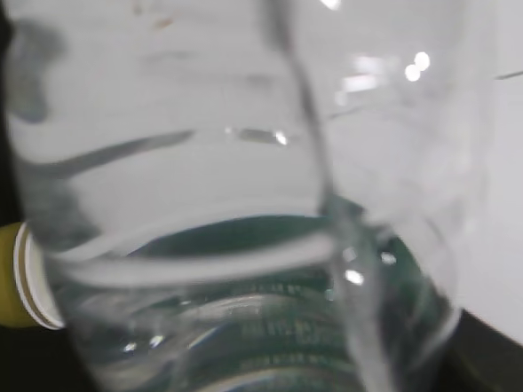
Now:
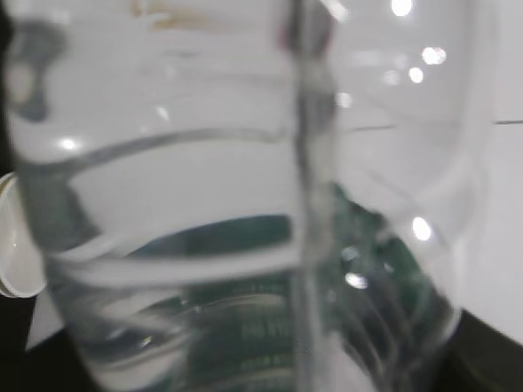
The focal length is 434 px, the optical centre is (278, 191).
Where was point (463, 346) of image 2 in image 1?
on the gripper
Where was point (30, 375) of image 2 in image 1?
on the gripper
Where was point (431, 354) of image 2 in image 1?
on the gripper
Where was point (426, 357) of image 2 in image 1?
on the gripper
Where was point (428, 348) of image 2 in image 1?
on the gripper
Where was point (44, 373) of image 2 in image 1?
on the gripper
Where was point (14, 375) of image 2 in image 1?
on the gripper
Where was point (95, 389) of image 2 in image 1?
on the gripper
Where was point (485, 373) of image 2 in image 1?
on the gripper
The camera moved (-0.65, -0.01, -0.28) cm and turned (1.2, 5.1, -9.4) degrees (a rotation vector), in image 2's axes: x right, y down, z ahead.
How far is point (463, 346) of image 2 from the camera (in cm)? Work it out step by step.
Match in image 1: it moves with the camera, so can't triangulate
Depth by eye ≈ 7.2 cm
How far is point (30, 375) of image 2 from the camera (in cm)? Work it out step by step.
Match in image 1: it moves with the camera, so can't triangulate
Depth by eye ≈ 6.7 cm
